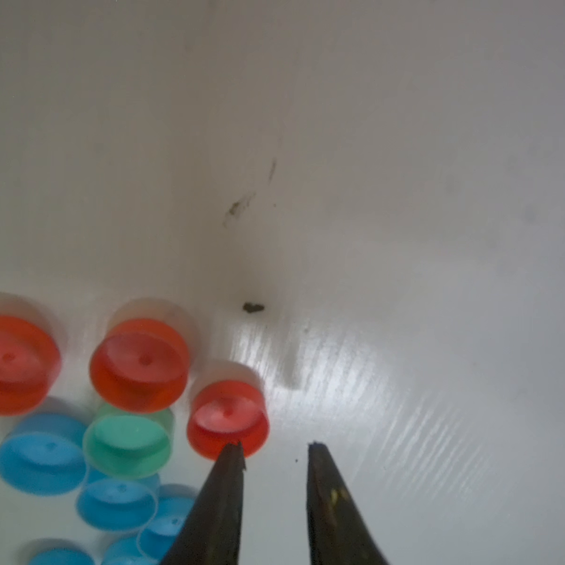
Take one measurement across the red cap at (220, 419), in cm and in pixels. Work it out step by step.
Physical size: about 2.5 cm
Edges: (188, 422), (266, 415)
Apparent size = sqrt((266 - 188)^2 + (422 - 415)^2) = 78 px
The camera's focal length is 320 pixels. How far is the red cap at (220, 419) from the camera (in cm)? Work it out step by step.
Distance from the camera = focal length * physical size / apparent size = 320 * 2.5 / 78 = 10.3 cm
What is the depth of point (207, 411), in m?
0.10
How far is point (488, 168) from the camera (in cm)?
8.6
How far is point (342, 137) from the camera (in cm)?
7.8
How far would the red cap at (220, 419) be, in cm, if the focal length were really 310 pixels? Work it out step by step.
Distance from the camera = focal length * physical size / apparent size = 310 * 2.5 / 78 = 9.9 cm
